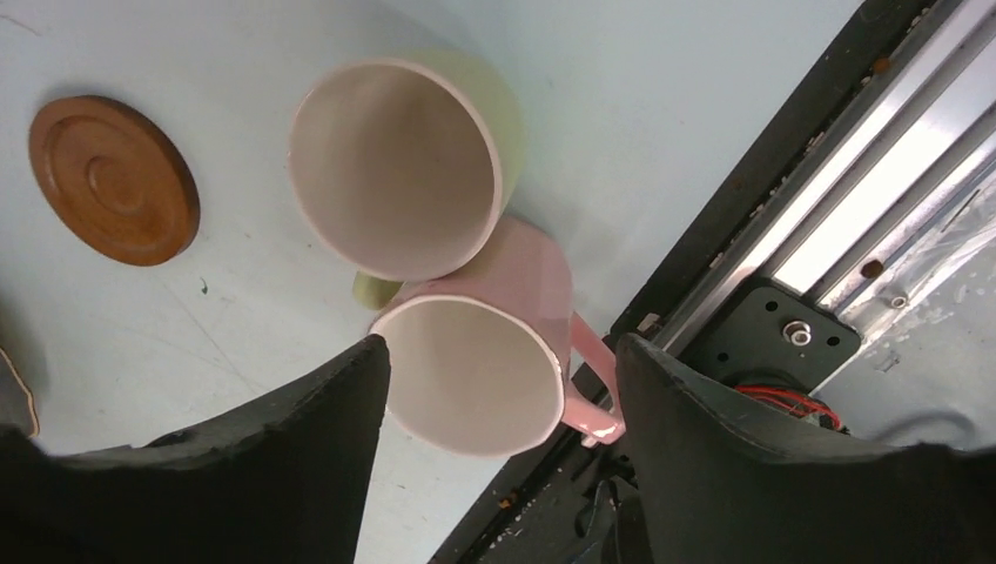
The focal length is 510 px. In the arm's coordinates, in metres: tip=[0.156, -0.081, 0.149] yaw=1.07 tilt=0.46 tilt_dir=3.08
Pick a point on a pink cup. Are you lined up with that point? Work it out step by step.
Pink cup: at (499, 353)
Where the gripper would land: (557, 196)
Offset right in the picture ≈ -0.012 m
Offset up in the picture ≈ -0.040 m
Picture right, in the arm's axes = (cos(yaw), sin(yaw)) = (cos(1.07), sin(1.07)) = (0.480, 0.877)
Picture up, in the arm's axes = (-sin(yaw), cos(yaw)) = (-0.877, 0.480)
Move = offset right × picture right + offset up × picture up = -0.012 × (0.480, 0.877) + (-0.040) × (-0.877, 0.480) = (0.029, -0.030) m
New position = tip + move = (0.156, -0.081) + (0.029, -0.030) = (0.185, -0.111) m
Distance to move = √(0.029² + (-0.030)²) = 0.042 m
Lined up (within 0.02 m)? 0.042 ≥ 0.02, so no
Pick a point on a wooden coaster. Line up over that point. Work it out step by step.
Wooden coaster: at (112, 173)
Where the gripper would land: (557, 196)
Offset right in the picture ≈ -0.280 m
Offset up in the picture ≈ 0.006 m
Picture right, in the arm's axes = (cos(yaw), sin(yaw)) = (cos(1.07), sin(1.07)) = (0.480, 0.877)
Picture up, in the arm's axes = (-sin(yaw), cos(yaw)) = (-0.877, 0.480)
Move = offset right × picture right + offset up × picture up = -0.280 × (0.480, 0.877) + 0.006 × (-0.877, 0.480) = (-0.140, -0.243) m
New position = tip + move = (0.156, -0.081) + (-0.140, -0.243) = (0.016, -0.324) m
Distance to move = √((-0.140)² + (-0.243)²) = 0.280 m
Already lined up (within 0.02 m)? 0.280 ≥ 0.02, so no
